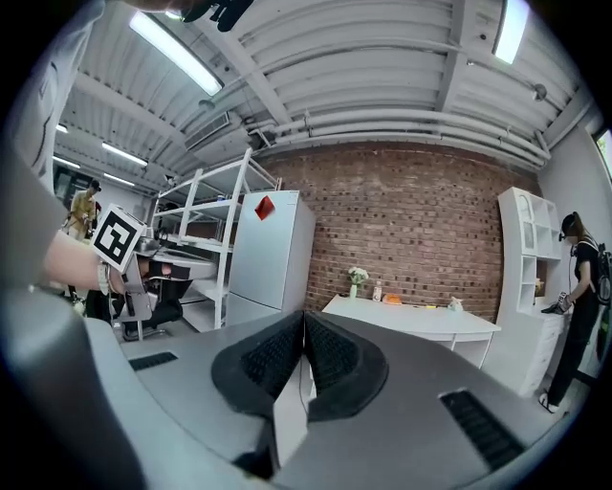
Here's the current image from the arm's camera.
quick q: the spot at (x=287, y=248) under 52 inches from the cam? yep
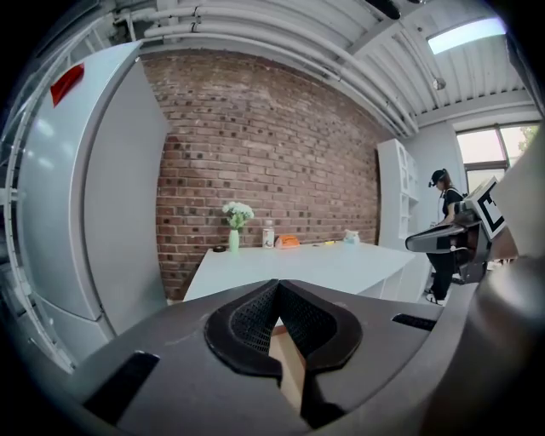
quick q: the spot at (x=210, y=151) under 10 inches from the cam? nope
